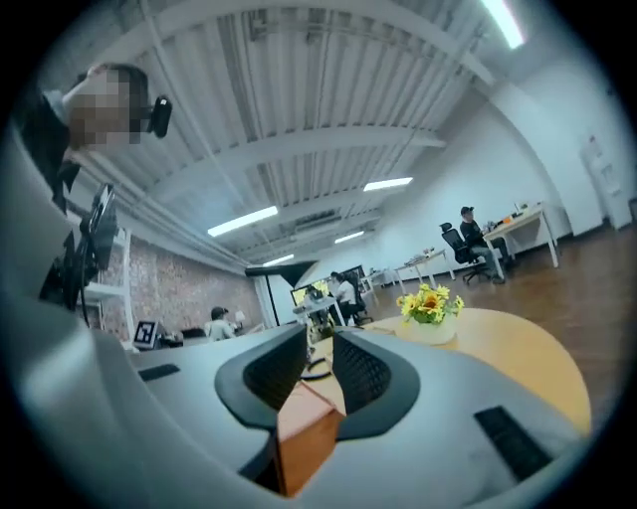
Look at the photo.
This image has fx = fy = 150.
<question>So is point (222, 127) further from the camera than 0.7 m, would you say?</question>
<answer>Yes.</answer>
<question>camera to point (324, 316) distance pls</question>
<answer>3.47 m.</answer>
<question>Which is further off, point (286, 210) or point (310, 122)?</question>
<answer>Point (286, 210).</answer>
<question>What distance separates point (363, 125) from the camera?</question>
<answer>1.90 m.</answer>
